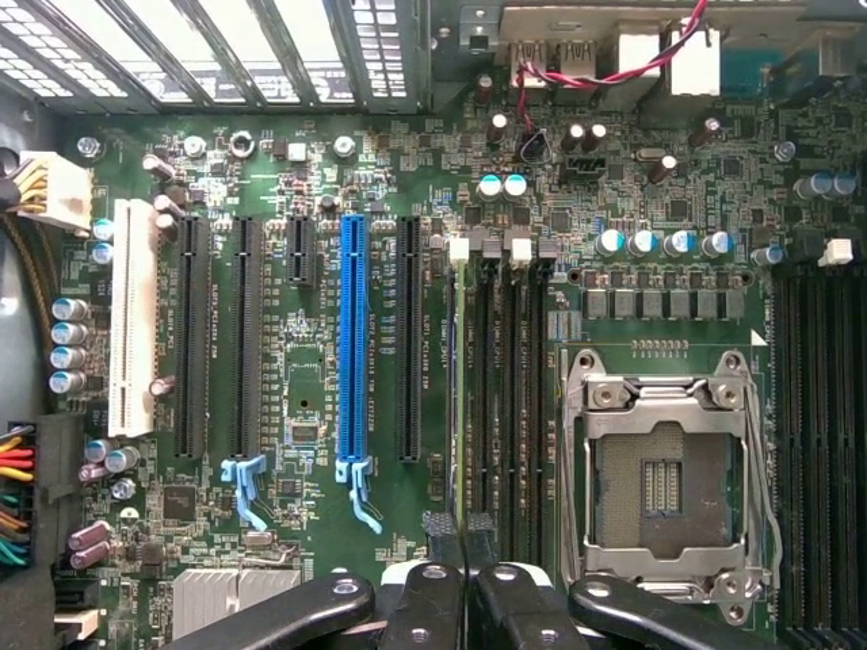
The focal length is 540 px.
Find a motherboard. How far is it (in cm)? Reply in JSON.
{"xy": [381, 325], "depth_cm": 20.6}
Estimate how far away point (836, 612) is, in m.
0.198
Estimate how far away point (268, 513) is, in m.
0.204
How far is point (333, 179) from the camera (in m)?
0.209
